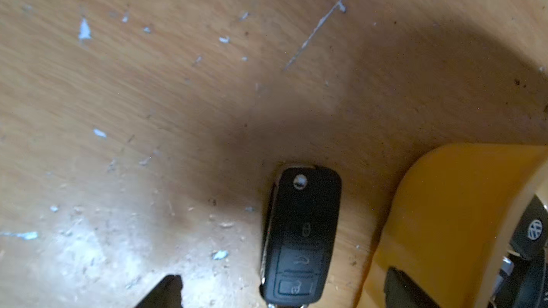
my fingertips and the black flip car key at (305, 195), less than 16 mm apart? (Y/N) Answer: N
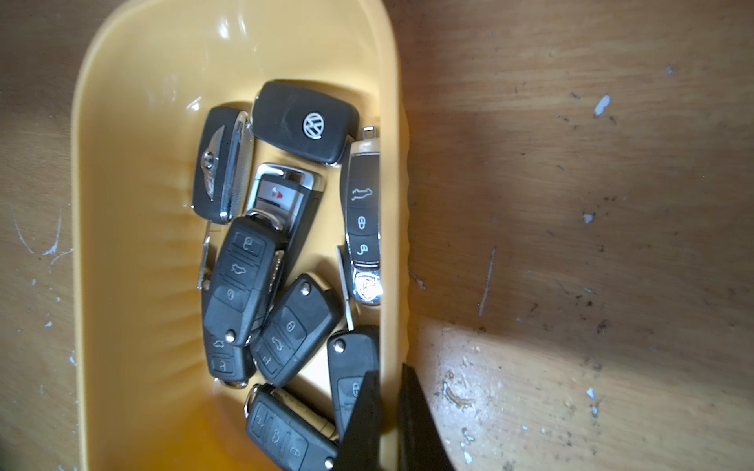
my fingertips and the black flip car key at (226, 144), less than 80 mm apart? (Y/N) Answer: N
